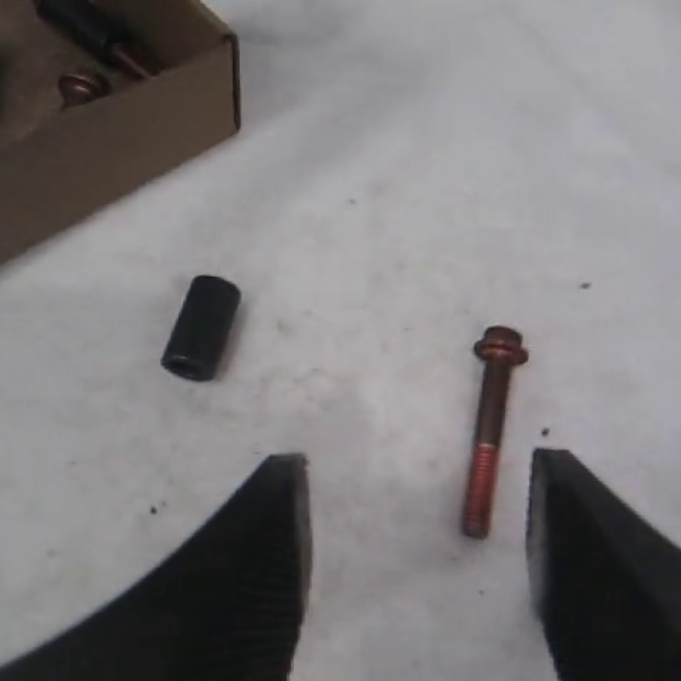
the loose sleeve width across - 1.8 cm
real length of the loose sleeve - 3.7 cm
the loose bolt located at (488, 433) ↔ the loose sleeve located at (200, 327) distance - 10.6 cm
